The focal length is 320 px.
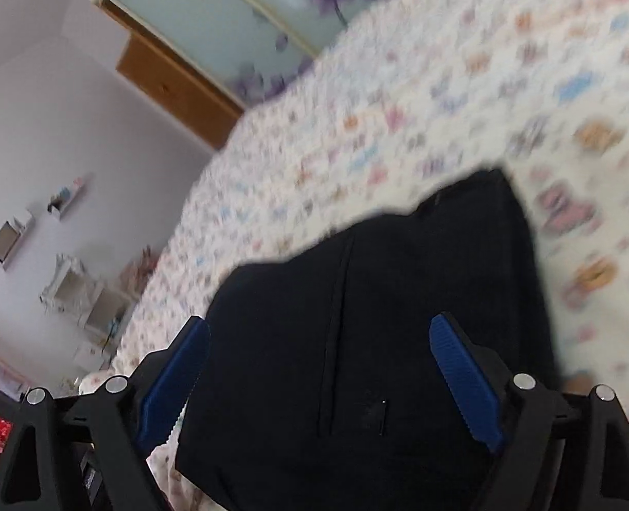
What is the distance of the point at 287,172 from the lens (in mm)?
538

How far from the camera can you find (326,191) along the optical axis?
387mm

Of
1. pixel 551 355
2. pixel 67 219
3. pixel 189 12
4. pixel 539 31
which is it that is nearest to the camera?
pixel 551 355

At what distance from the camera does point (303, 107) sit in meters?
0.81

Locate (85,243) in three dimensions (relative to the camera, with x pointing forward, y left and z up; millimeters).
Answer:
(2070, 1845, 62)

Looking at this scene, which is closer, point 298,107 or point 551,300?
point 551,300

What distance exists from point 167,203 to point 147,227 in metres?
0.34

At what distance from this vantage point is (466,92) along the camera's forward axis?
0.862 ft

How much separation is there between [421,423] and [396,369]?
34 millimetres

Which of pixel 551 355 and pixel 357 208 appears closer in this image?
pixel 551 355

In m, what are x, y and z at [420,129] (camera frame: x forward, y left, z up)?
(0.292, -0.108, 0.127)

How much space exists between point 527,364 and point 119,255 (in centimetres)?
275.3

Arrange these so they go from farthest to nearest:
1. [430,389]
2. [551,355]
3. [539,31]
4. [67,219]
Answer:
[67,219] → [539,31] → [430,389] → [551,355]

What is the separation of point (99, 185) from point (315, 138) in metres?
2.63

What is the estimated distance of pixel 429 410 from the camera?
0.13 meters

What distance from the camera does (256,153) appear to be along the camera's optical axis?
83.4 centimetres

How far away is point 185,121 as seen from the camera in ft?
10.11

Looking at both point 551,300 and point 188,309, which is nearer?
point 551,300

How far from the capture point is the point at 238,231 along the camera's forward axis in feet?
1.87

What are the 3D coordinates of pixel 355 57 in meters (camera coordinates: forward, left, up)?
(0.745, -0.111, 0.541)

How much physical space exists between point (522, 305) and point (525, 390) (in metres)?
0.07

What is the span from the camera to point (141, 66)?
253.0 centimetres

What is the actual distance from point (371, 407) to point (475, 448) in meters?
0.06
